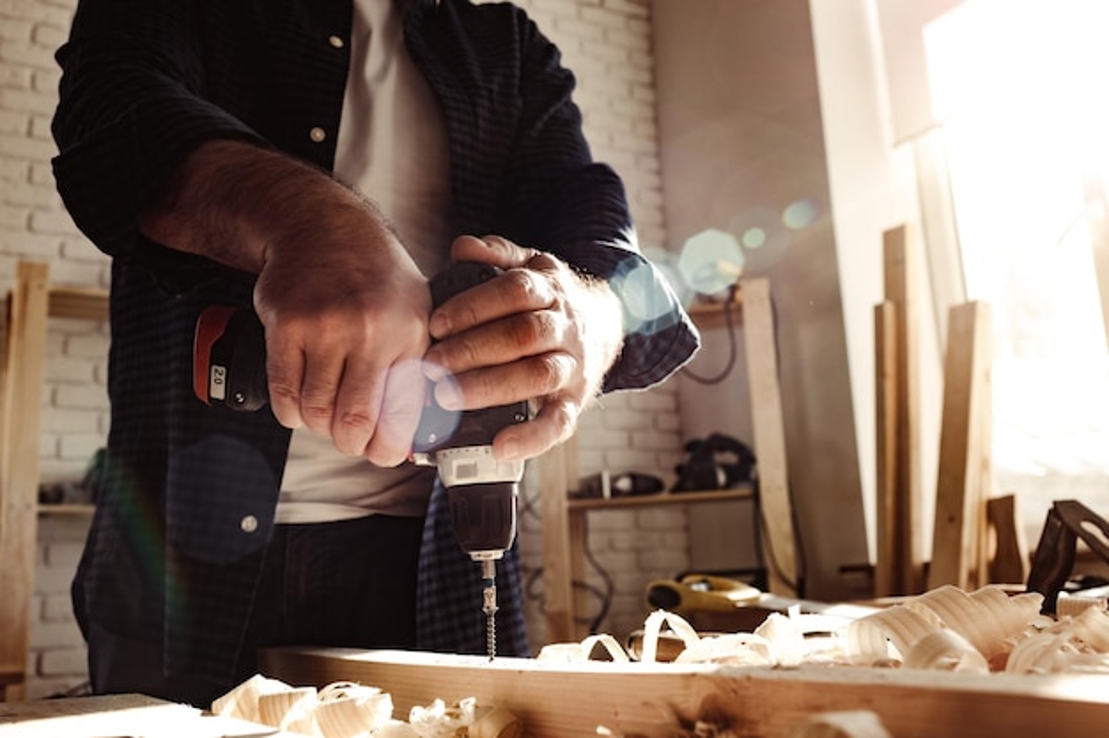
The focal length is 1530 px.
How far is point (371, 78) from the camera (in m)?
1.224
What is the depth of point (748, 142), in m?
3.034
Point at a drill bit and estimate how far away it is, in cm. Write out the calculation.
Pixel: (489, 604)
Endpoints: (488, 560), (491, 659)
Apparent size = √((491 − 488)² + (659 − 560)²) = 99 px
Real size ≈ 5.9 cm
Depth = focal length × real size ÷ apparent size = 1530 × 5.9 ÷ 99 = 91.2 cm
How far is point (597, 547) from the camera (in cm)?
314.0
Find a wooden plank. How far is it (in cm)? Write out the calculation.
Pixel: (907, 402)
Endpoints: (900, 229), (911, 593)
Apparent size = √((911 − 900)² + (593 − 229)²) = 364 px
Real size ≈ 55.9 cm
Depth = focal length × real size ÷ apparent size = 1530 × 55.9 ÷ 364 = 235.0 cm
